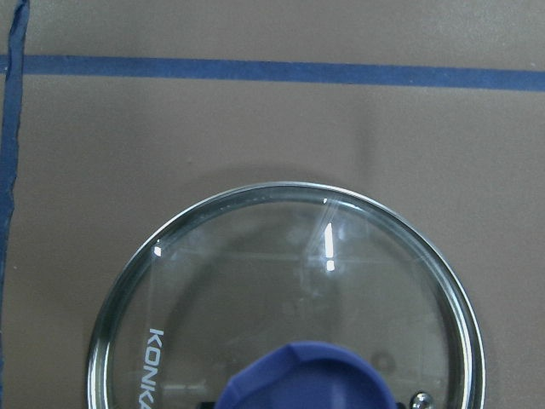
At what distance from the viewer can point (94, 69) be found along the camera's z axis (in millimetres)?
199

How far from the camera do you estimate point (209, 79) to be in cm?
19.6

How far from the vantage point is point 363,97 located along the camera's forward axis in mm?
193

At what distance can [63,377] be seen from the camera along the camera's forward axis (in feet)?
0.633

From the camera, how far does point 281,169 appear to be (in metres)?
0.193

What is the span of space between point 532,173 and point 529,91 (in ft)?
0.131

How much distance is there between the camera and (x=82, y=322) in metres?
0.194

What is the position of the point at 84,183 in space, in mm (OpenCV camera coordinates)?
(-93, -12, 197)

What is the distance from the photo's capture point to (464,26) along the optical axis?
0.193m

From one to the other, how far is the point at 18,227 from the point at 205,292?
99 millimetres

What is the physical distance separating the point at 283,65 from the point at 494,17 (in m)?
0.106

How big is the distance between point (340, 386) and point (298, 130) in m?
0.115

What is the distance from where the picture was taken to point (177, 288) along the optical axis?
0.634 feet

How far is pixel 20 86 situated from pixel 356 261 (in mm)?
189

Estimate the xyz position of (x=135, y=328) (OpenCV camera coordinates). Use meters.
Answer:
(-0.067, 0.059, 0.193)

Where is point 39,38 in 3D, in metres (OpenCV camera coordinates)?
(-0.119, -0.085, 0.200)

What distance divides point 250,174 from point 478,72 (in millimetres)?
121

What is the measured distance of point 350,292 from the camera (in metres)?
0.191
